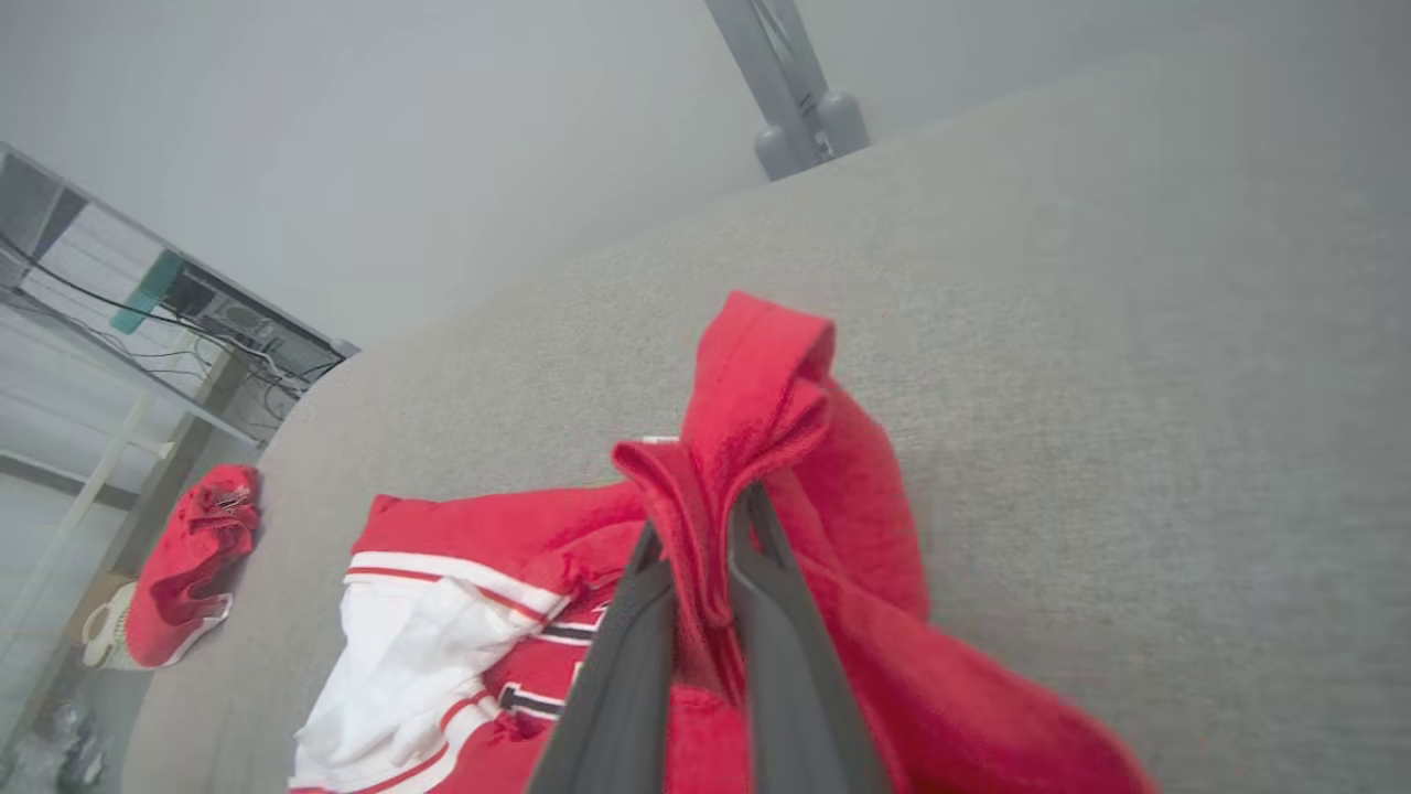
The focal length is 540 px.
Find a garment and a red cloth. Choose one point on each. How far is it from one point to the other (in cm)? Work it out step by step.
Garment: pixel (482, 575), depth ≈ 23.6 cm
Red cloth: pixel (207, 538), depth ≈ 43.7 cm
Difference across the image ≈ 31.5 cm
Depth difference = 43.7 − 23.6 = 20.1 cm
Straight-line distance = √(difference across the image² + depth difference²) = √(31.5² + 20.1²) = 37.4 cm
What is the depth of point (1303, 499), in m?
0.128
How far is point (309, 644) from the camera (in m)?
0.329
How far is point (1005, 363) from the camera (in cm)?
18.3
